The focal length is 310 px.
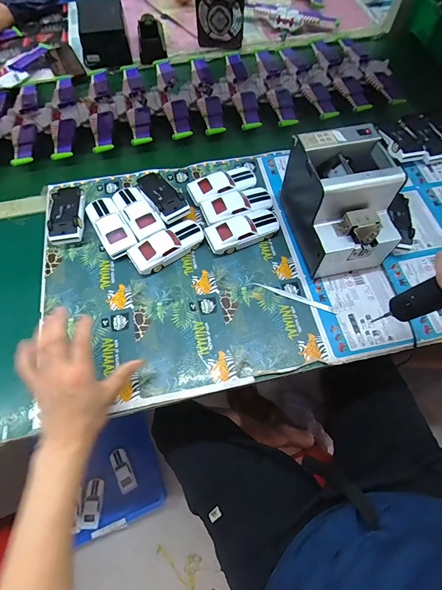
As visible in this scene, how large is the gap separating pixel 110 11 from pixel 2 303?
30.97 inches

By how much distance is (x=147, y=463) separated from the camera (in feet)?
3.33

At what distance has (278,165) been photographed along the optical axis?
2.106ft

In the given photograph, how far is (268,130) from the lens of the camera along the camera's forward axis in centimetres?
70.4

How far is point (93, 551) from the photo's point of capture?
37.51 inches

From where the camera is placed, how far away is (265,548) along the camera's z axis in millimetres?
516

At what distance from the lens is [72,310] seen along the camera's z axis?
0.50 metres

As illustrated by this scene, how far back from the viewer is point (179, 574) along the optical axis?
0.92m

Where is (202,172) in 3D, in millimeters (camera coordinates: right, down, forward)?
(-39, -252, 634)

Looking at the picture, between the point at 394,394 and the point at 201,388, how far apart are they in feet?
1.30

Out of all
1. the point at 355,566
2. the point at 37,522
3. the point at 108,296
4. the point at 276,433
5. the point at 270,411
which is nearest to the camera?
the point at 37,522

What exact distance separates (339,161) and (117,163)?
497 millimetres

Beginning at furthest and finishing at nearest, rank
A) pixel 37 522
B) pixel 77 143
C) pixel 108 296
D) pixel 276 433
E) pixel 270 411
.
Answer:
1. pixel 270 411
2. pixel 276 433
3. pixel 77 143
4. pixel 108 296
5. pixel 37 522

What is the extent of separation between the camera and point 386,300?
494 mm

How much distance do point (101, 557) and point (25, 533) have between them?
0.89 metres

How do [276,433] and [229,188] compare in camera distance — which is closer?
[229,188]

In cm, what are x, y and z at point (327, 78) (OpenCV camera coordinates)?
(27.2, -55.1, 78.2)

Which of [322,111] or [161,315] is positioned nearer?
[161,315]

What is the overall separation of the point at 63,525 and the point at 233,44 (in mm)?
1117

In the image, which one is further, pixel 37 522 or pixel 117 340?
pixel 117 340

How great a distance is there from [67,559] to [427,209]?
2.420ft

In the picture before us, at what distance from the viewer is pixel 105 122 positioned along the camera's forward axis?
67.7 cm

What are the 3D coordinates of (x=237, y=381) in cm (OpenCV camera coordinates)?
(2.4, 12.5, 44.5)
